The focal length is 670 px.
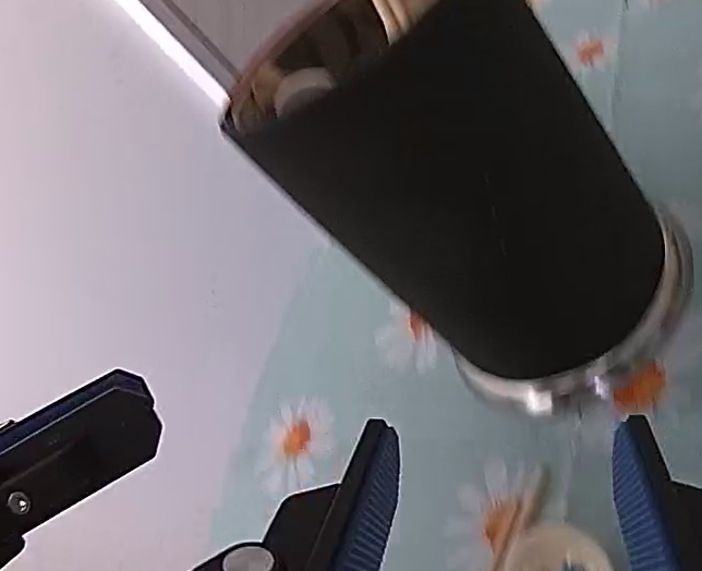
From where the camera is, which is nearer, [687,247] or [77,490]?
[77,490]

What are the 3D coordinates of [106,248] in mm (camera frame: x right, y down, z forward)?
(-576, -81, 1490)

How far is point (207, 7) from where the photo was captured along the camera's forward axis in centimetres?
151.0

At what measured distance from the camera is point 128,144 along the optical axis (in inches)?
61.24

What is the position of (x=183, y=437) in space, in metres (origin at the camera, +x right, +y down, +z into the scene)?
(-0.417, 0.363, 1.571)

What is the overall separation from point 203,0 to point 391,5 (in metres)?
1.437

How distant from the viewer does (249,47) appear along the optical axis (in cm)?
157.7

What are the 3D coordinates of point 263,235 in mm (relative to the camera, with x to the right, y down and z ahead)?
(-242, -133, 1823)

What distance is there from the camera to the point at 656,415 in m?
0.226

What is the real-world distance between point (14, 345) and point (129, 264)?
0.350 m

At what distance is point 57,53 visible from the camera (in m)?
1.427

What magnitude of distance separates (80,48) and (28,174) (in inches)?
13.41

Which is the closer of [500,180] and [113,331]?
[500,180]

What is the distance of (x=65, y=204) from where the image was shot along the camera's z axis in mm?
1425

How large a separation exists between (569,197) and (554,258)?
2.2 cm

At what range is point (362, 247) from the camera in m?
0.223

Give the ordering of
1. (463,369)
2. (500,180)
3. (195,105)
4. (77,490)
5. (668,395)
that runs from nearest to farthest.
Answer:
(77,490)
(500,180)
(668,395)
(463,369)
(195,105)

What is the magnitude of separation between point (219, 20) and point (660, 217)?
4.832 feet

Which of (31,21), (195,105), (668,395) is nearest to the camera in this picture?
(668,395)

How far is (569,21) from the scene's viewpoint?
1.444ft

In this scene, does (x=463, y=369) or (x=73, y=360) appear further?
(x=73, y=360)

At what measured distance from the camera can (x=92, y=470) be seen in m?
0.146

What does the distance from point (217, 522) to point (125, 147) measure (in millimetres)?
1353
